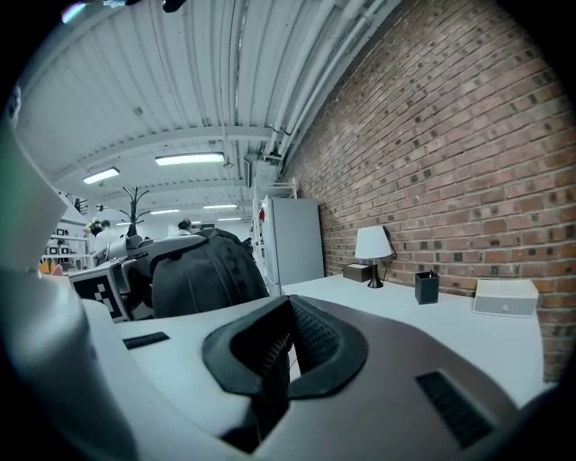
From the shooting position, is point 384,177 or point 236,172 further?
point 236,172

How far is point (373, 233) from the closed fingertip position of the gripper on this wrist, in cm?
74.0

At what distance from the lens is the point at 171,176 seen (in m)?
2.78

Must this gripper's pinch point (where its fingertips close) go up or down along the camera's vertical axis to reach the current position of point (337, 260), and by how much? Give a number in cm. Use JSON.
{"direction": "down", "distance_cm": 25.6}

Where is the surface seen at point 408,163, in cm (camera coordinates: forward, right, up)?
(55.7, 64.5, 35.6)

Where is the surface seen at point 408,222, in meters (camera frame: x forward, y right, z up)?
(0.607, 0.651, 0.032)

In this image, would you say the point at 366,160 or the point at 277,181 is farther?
the point at 277,181

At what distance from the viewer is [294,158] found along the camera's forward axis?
215.1 centimetres

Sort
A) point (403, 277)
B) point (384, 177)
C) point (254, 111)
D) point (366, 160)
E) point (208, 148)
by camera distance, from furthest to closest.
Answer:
point (208, 148), point (254, 111), point (366, 160), point (384, 177), point (403, 277)

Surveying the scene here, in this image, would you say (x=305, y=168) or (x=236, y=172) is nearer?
(x=305, y=168)

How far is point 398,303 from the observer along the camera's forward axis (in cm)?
46.3

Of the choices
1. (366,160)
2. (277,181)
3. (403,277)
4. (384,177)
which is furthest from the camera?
(277,181)

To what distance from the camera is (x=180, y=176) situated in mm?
2856

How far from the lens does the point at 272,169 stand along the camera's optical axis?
268.2 cm

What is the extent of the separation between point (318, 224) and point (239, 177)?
3077 mm

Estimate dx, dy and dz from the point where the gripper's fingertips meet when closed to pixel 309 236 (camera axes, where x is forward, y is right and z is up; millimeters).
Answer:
(1266, 208, -25)

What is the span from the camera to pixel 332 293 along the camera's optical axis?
0.73 meters

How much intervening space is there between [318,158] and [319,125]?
0.39 m

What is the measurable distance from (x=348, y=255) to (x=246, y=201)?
3988 mm

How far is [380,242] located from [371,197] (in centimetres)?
35.3

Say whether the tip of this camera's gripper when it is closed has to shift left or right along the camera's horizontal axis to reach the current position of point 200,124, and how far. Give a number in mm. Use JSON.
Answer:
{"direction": "left", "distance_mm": 1362}

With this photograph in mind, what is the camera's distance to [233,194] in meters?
4.35

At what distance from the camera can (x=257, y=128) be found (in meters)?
1.87

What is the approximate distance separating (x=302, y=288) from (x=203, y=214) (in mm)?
4585

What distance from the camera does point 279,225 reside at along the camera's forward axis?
127.9 cm

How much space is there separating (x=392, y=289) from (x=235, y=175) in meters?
3.85

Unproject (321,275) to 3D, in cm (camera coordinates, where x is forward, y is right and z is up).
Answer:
(137.5, 34.2, -49.0)
